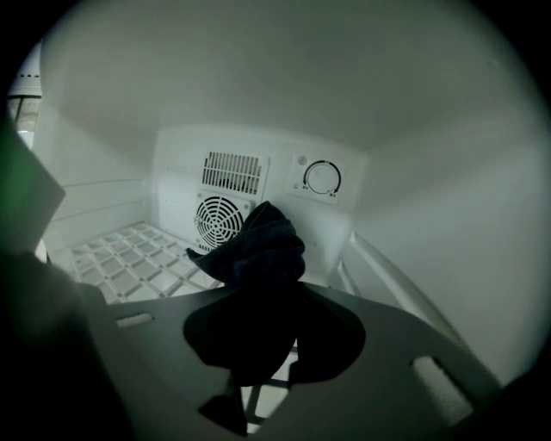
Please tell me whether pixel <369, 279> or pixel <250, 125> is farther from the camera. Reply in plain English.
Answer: Pixel <250, 125>.
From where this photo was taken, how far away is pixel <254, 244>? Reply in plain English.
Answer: Around 10 cm.
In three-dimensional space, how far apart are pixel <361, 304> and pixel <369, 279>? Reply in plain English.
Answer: Best guess: 5 cm.
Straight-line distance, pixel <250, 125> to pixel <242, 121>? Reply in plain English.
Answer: I'd say 1 cm.
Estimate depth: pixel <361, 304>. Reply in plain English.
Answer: 5 cm.
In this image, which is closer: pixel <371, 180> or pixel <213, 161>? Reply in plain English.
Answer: Pixel <371, 180> is closer to the camera.
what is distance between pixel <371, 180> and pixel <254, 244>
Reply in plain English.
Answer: Around 14 cm, point to point.
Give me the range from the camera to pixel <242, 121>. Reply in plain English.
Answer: It's 13 cm away.
